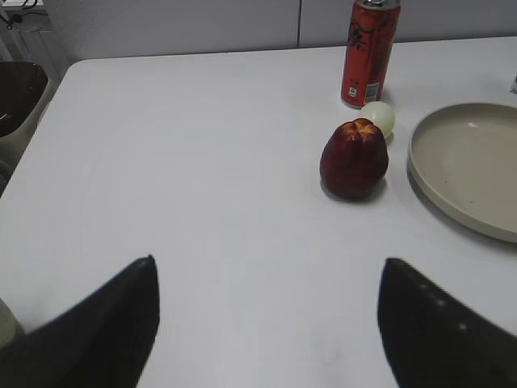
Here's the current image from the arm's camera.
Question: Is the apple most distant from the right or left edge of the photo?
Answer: left

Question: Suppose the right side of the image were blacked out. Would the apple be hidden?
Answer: yes

